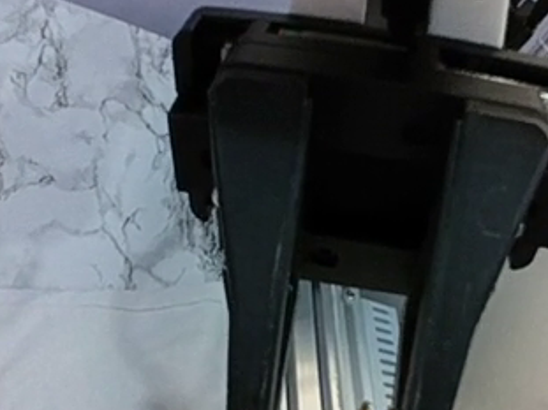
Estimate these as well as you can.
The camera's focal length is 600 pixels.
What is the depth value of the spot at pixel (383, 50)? 12.7 cm
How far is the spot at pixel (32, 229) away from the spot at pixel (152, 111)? 18.2 cm
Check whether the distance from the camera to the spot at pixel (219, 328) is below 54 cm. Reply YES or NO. YES
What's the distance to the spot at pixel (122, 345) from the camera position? 36.7 cm
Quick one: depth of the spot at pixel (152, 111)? 53.8 cm
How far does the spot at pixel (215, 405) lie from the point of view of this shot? 36.9 cm
